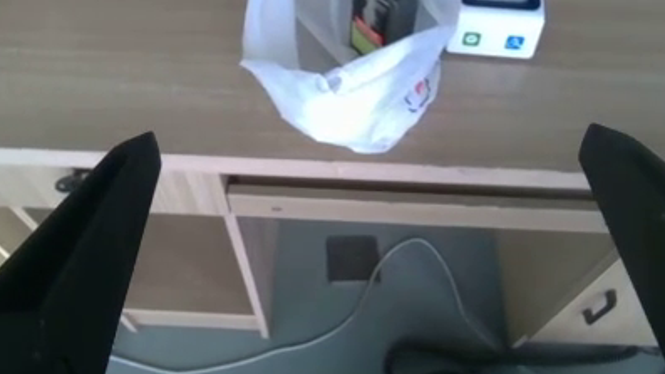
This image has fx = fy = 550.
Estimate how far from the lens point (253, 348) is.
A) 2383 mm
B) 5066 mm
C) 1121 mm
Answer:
C
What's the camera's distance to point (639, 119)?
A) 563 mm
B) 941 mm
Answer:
A
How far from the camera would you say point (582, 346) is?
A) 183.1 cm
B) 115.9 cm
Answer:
B
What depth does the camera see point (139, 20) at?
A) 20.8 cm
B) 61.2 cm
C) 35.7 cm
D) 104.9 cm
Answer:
B
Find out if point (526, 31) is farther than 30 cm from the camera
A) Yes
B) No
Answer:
A
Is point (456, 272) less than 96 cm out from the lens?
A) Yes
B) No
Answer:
B
